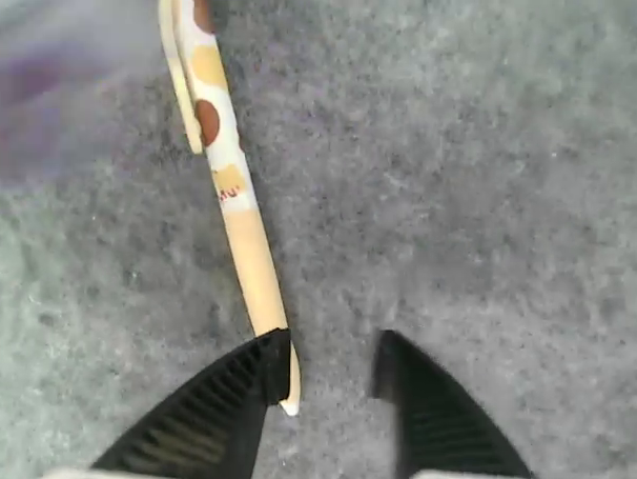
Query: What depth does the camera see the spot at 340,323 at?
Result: 15.5 cm
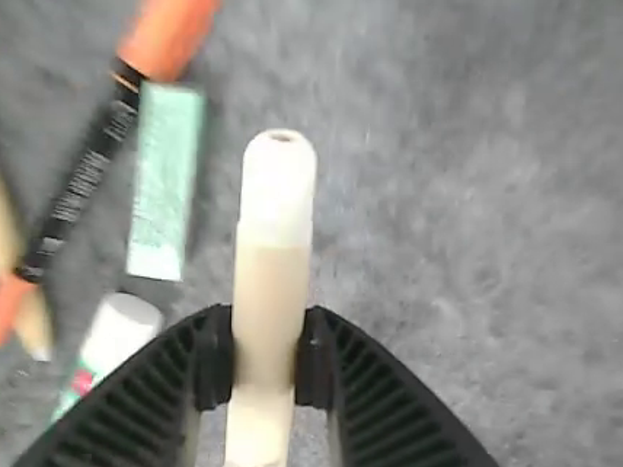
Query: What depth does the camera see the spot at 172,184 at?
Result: 20.1 cm
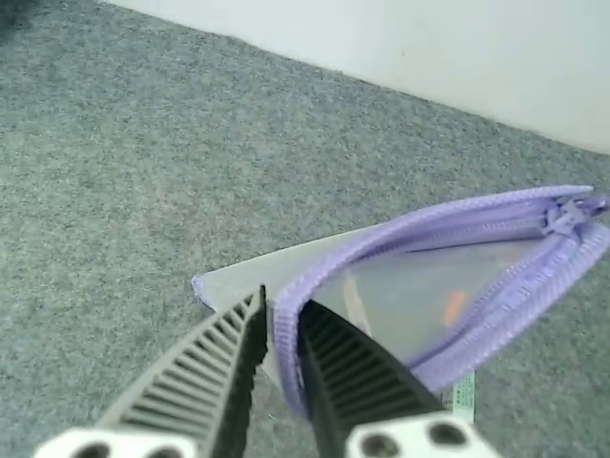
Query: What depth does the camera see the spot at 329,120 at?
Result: 40.3 cm
